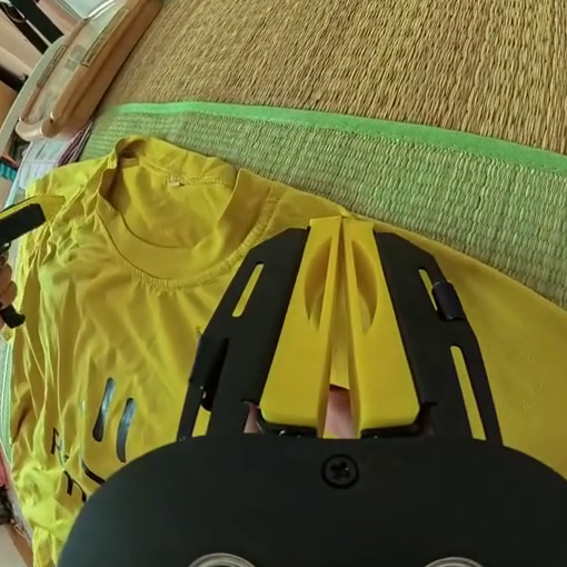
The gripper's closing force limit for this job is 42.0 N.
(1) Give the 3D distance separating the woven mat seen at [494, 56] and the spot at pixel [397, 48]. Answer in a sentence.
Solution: Between the woven mat seen at [494, 56] and the spot at pixel [397, 48], the distance is 78 mm.
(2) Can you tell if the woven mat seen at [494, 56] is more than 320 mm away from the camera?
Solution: Nope
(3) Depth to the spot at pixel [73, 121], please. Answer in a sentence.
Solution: Measured from the camera, the spot at pixel [73, 121] is 408 mm away.
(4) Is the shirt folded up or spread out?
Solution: The shirt is spread out, with some wrinkles in it.
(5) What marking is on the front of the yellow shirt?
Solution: It has a dark printed design that includes two upright oval marks.
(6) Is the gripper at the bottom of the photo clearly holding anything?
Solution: No, its yellow fingers are over the shirt, but nothing is clearly held between them.
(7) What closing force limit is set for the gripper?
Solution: 42.0 N
